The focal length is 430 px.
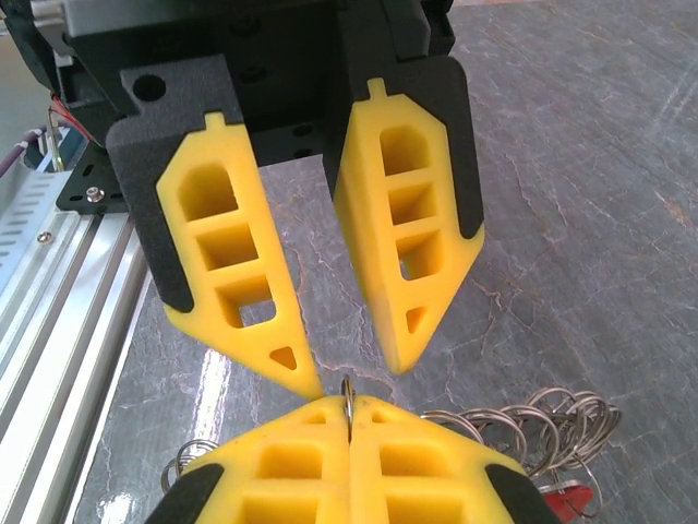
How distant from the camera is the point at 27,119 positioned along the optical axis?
0.445m

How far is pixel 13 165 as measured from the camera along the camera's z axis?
1.306ft

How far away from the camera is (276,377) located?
93 mm

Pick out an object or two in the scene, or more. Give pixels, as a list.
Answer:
- wire coils [545,415]

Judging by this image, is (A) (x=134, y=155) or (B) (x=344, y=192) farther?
(B) (x=344, y=192)

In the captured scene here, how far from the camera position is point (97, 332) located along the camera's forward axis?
0.284 m

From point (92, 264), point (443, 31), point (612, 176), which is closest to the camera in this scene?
point (443, 31)

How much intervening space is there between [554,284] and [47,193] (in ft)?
1.376

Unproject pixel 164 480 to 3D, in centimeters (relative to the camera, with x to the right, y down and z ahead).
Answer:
(-9.9, 11.6, 22.1)

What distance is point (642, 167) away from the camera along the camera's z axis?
349 mm

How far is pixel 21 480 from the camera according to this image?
23.0cm

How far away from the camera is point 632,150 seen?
1.188 ft

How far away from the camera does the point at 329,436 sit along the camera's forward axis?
73mm

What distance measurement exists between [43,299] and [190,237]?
0.288m

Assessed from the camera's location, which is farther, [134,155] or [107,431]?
[107,431]

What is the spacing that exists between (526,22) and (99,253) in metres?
0.531

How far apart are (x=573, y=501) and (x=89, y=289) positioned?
0.327m

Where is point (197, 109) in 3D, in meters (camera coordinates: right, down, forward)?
(-0.031, -0.030, 0.086)
